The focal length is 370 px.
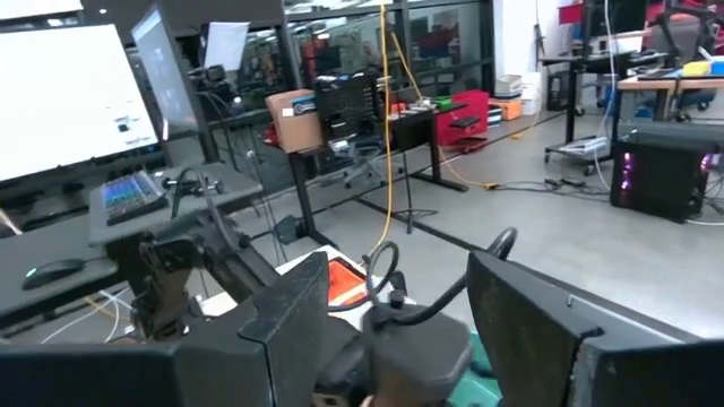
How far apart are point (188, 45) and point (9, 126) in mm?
1332

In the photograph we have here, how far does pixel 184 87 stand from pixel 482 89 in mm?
5198

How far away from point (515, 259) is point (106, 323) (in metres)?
2.548

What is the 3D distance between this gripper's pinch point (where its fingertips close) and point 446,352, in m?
0.164

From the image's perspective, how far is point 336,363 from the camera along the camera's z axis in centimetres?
31.2

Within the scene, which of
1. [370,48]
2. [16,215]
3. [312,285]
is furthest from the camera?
[370,48]

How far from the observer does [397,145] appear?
368.4 centimetres

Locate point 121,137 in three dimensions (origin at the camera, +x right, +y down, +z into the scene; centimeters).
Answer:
(-183.1, -48.6, 268.2)

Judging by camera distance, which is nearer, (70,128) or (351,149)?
(70,128)

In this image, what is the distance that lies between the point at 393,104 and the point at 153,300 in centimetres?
250.4

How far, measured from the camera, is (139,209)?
3.296 feet

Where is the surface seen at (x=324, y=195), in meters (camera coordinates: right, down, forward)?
(-0.458, -0.082, 3.756)

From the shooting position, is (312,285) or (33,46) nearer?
(312,285)

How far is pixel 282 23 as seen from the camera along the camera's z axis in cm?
340.1

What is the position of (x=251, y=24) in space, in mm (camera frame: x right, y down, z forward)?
(-1047, -1596, 3244)

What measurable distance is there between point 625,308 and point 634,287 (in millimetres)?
192

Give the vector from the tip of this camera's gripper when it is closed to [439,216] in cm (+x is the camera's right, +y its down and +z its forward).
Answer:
(55.8, 9.0, 284.2)

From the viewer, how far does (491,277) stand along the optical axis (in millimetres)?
88

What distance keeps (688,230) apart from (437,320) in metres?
2.776

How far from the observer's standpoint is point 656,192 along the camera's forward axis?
2.460m

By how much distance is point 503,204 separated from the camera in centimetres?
299.1

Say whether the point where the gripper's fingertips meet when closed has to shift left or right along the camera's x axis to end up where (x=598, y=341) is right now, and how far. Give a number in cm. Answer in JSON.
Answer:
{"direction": "right", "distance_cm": 2.6}

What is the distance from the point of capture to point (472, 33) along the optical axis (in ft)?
16.800

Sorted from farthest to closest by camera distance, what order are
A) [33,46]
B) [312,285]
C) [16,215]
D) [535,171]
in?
1. [535,171]
2. [16,215]
3. [33,46]
4. [312,285]

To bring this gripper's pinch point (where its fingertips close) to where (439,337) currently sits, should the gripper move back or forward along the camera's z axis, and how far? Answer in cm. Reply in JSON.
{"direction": "forward", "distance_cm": 14.7}

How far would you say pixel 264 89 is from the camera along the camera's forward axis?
11.555 ft

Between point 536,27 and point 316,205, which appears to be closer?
point 316,205
